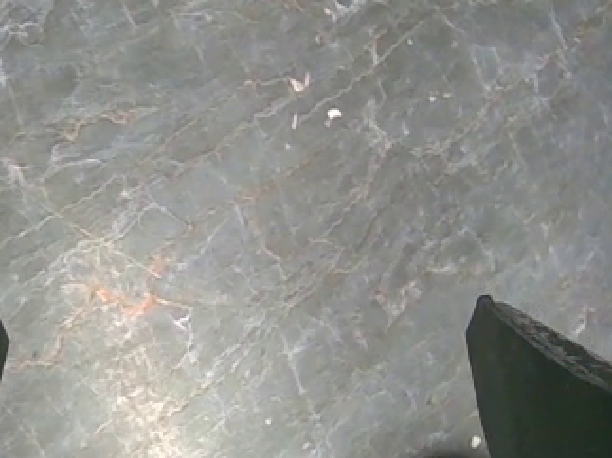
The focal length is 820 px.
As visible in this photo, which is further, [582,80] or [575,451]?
[582,80]

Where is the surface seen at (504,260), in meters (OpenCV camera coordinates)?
(0.113, 0.018, 0.480)

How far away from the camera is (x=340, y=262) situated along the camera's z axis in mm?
421

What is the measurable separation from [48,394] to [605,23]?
397mm

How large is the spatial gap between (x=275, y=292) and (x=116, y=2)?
6.10 inches

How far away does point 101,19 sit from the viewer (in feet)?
1.153

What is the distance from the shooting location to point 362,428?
431 mm

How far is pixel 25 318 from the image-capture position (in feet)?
1.109

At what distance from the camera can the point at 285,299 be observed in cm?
40.4

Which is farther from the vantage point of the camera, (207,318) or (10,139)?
(207,318)

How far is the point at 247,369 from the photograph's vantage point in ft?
1.295

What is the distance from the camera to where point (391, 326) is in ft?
1.441

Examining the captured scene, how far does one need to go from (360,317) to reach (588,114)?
0.668ft

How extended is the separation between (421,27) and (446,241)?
11.7 centimetres

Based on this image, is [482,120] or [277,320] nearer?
[277,320]

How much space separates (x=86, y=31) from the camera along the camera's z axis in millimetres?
348

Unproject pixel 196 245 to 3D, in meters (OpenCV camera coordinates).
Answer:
(-0.052, 0.007, 0.378)

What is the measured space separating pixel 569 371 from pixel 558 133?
41.6 centimetres

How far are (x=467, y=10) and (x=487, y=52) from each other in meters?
0.027

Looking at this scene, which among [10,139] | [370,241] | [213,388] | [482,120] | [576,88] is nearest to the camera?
[10,139]

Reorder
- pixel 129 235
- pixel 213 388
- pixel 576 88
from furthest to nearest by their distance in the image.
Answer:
pixel 576 88 → pixel 213 388 → pixel 129 235

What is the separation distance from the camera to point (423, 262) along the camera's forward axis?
449 mm

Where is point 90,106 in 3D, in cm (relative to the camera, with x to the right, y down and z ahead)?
(-9.5, -5.3, 35.0)
